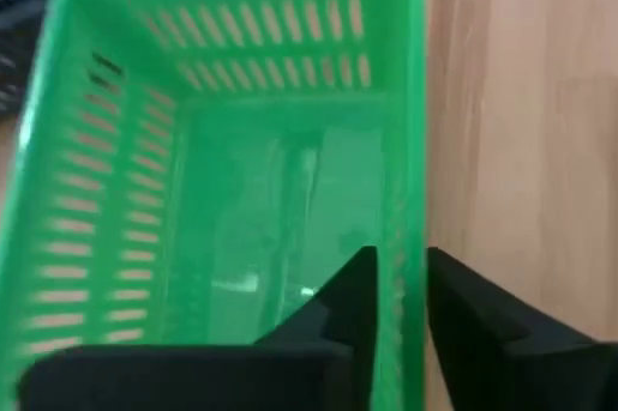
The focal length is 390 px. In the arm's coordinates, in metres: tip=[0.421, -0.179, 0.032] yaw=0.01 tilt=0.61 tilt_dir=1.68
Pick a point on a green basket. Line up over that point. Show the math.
Green basket: pixel (228, 159)
Spot straight below the gripper: (400, 266)
Error right in the image ≈ -0.069 m
Error up in the image ≈ 0.047 m
Image right, in the arm's axes = (cos(yaw), sin(yaw)) = (cos(0.01), sin(0.01)) = (1.000, 0.010)
Image up, in the arm's axes = (-sin(yaw), cos(yaw)) = (-0.010, 1.000)
Move = error right * image right + error up * image up = -0.069 * (1.000, 0.010) + 0.047 * (-0.010, 1.000) = (-0.069, 0.046) m
New position = tip + move = (0.421, -0.179) + (-0.069, 0.046) = (0.352, -0.133) m
Distance to move = sqrt((-0.069)^2 + 0.046^2) = 0.083 m
Already lined up (within 0.02 m)? 0.083 >= 0.02, so no
